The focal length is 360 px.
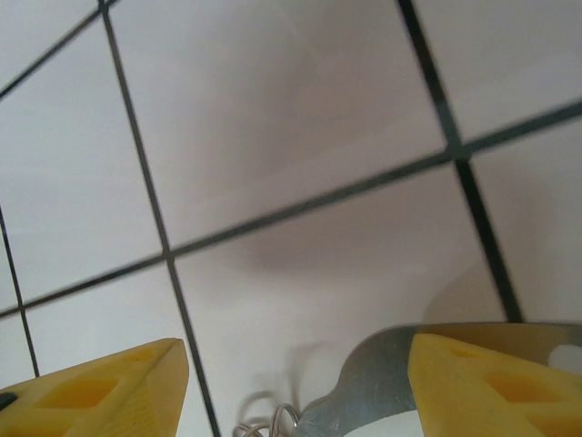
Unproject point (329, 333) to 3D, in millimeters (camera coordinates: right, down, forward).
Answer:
(11, 33, 105)

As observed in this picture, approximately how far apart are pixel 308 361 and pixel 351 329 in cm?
1.8

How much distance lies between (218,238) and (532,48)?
3.91 inches

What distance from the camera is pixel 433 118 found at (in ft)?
0.297

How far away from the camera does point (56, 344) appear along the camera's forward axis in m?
0.162

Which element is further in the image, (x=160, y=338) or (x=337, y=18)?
(x=160, y=338)

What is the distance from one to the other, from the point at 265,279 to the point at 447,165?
0.204 feet

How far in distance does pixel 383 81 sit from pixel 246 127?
4.3 centimetres

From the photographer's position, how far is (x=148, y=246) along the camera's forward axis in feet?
0.441

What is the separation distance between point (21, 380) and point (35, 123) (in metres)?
0.125

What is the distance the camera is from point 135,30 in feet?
0.433

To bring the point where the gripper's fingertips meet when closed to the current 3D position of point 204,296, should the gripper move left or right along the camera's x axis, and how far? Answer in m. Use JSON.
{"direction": "left", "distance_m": 0.032}

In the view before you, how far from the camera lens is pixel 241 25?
0.113 m

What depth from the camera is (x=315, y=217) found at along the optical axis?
0.346ft

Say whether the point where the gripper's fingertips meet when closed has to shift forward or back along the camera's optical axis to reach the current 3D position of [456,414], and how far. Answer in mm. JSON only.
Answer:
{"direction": "back", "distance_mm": 25}

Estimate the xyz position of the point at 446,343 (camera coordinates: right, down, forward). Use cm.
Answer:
(3.5, 2.8, 8.1)

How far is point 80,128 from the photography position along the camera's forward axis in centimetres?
14.8

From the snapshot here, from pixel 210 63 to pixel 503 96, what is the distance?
0.087 metres

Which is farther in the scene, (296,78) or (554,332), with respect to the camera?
(296,78)

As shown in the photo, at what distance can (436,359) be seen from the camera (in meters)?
0.077

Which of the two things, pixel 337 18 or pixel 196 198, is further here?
pixel 196 198

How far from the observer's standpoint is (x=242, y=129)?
0.115 metres

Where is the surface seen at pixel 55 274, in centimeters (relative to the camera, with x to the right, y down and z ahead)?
(-10.6, 2.3, 16.0)

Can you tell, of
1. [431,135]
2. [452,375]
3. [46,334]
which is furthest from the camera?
[46,334]

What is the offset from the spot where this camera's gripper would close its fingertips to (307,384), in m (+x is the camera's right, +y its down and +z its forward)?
(0.003, 0.015, 0.016)

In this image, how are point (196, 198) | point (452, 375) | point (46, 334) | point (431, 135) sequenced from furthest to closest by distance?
1. point (46, 334)
2. point (196, 198)
3. point (431, 135)
4. point (452, 375)

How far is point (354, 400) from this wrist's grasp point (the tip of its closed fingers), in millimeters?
25
